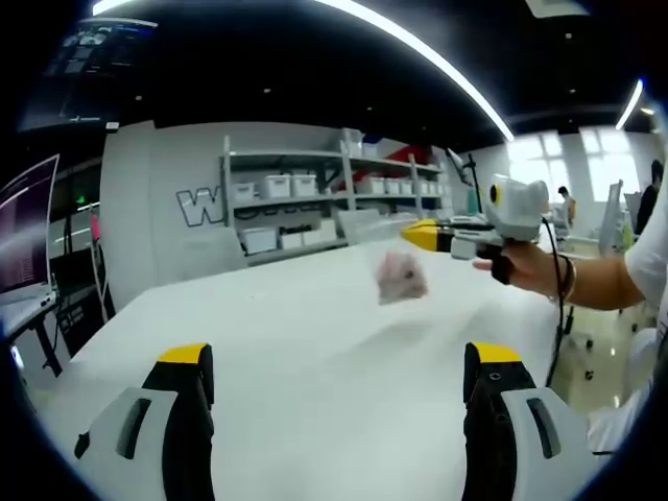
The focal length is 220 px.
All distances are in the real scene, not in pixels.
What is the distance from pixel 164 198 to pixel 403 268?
2.27 meters

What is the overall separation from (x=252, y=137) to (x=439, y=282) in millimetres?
2643

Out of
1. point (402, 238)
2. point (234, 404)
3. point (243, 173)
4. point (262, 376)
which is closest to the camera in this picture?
point (234, 404)

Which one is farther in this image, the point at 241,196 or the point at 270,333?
the point at 241,196

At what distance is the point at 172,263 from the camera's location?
63.63 inches

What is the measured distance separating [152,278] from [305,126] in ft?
8.83

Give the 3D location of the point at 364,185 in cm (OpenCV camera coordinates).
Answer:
(28.9, -87.3, 263.1)

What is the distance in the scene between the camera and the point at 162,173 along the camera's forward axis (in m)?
1.52

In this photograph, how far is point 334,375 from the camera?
0.635ft

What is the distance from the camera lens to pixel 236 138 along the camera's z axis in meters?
2.08

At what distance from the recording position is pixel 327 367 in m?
0.21

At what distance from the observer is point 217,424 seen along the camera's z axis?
11.9 cm

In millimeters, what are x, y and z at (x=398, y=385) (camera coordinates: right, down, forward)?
(50, 115, 166)

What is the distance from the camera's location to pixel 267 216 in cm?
222.0

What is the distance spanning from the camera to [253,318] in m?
0.36

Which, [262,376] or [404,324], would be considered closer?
[262,376]

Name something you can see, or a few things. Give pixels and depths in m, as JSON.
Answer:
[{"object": "white desk", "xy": [313, 355], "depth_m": 0.235}, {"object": "bag", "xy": [400, 273], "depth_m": 0.256}]

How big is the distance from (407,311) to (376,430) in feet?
0.74
